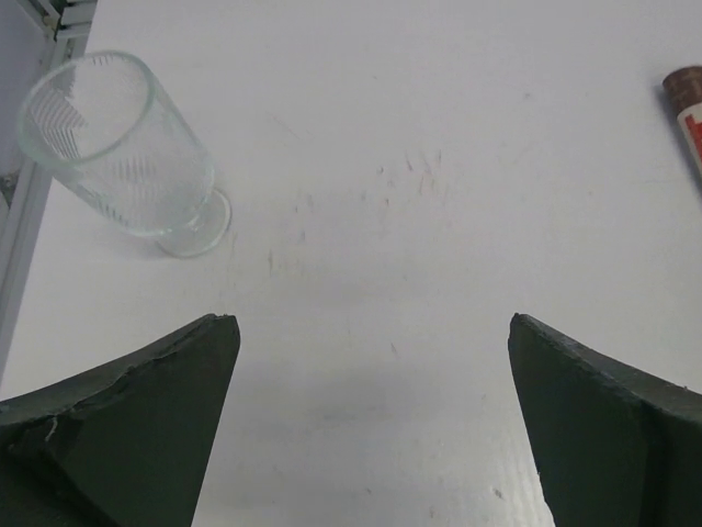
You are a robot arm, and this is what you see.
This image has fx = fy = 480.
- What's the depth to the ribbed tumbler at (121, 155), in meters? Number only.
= 0.218
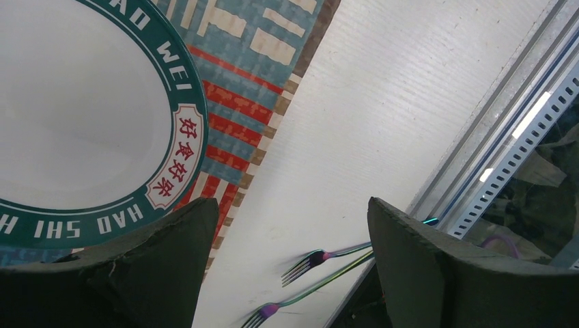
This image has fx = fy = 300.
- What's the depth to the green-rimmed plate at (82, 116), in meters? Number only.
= 0.200
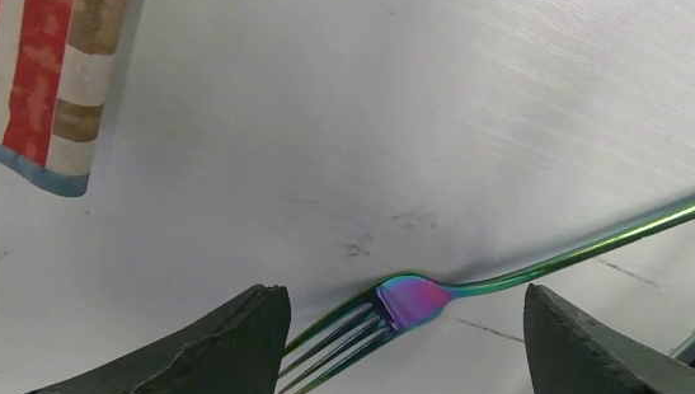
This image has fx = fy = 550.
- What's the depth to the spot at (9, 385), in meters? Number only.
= 0.207
